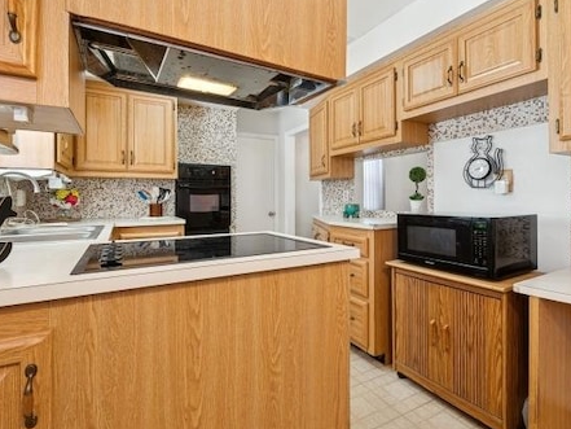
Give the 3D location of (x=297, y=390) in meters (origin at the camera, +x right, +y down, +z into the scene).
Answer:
(0.03, 0.53, 0.95)

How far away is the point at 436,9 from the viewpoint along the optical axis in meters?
2.09

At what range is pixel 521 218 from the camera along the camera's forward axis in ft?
5.71

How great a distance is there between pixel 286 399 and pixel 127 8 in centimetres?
113

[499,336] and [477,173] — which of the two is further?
[477,173]

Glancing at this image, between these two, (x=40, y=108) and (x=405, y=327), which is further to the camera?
(x=405, y=327)

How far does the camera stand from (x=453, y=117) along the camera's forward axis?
227 cm

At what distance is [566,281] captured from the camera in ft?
4.67

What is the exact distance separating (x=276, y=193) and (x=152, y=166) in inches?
85.7

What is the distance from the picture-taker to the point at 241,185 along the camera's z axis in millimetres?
4808

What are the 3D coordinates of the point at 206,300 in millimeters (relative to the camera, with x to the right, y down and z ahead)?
(-202, 220, 818)

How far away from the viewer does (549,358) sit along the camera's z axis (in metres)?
1.40

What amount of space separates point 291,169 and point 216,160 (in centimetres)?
130

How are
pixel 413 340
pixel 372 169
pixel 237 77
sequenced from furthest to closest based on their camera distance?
1. pixel 372 169
2. pixel 413 340
3. pixel 237 77

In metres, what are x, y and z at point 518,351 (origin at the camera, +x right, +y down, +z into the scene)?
(1.14, 0.68, 1.57)

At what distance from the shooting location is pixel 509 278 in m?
1.66

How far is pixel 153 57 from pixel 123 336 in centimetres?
84

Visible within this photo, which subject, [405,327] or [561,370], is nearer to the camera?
[561,370]

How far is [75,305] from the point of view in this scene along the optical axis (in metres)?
0.68

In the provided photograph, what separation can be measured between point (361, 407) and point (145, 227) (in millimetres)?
2138

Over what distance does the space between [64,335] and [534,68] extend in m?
2.12

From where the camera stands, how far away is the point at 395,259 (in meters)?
2.30

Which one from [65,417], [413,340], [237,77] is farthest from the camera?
[413,340]
